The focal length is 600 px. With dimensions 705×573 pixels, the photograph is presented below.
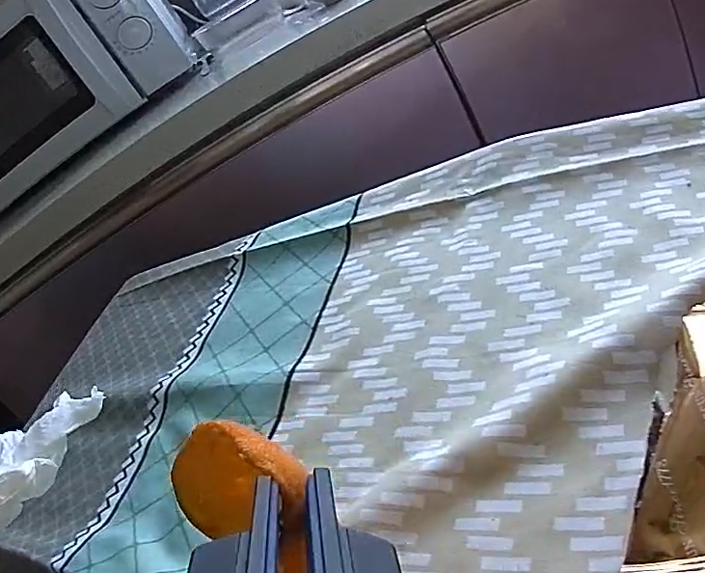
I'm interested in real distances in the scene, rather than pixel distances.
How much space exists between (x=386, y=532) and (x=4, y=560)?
236 mm

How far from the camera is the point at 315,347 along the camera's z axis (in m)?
0.30

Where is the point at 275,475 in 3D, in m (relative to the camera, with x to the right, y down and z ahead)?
(-0.016, 0.039, 0.117)

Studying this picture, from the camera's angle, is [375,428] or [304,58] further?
[304,58]

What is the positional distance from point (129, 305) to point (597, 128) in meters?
0.37

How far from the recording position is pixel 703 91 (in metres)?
0.69

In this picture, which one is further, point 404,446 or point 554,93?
point 554,93

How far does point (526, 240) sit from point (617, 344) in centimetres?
9.4

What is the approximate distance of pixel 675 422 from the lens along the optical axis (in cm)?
15.7

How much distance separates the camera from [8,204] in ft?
2.59

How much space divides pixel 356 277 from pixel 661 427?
196 millimetres

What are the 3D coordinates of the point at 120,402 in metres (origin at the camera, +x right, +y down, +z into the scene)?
(-0.141, 0.070, 0.336)

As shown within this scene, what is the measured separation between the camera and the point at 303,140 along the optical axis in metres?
0.64

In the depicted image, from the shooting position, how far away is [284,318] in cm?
33.1

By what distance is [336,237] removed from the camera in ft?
1.22

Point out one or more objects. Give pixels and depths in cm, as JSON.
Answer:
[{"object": "counter", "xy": [524, 356], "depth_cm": 22.7}]

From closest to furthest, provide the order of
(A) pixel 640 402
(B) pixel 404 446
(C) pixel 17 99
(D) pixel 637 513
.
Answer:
(D) pixel 637 513
(A) pixel 640 402
(B) pixel 404 446
(C) pixel 17 99

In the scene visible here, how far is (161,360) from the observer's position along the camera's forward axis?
36.6 centimetres
